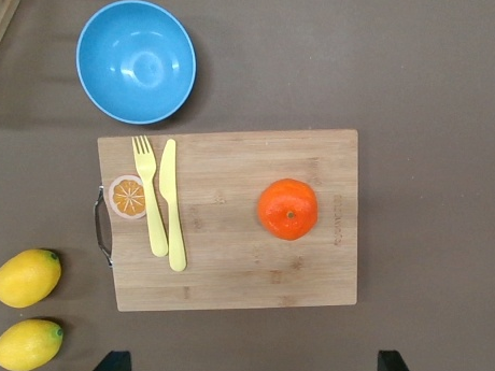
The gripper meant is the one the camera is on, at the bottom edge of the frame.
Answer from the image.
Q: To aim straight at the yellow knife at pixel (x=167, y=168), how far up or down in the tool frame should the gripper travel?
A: up 7.3 centimetres
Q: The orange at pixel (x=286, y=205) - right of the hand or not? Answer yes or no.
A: yes
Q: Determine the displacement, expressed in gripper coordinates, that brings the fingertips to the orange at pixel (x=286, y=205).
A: right 1.5 centimetres / up 3.0 centimetres / forward 32.6 centimetres
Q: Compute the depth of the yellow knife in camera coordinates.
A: 53.0 centimetres
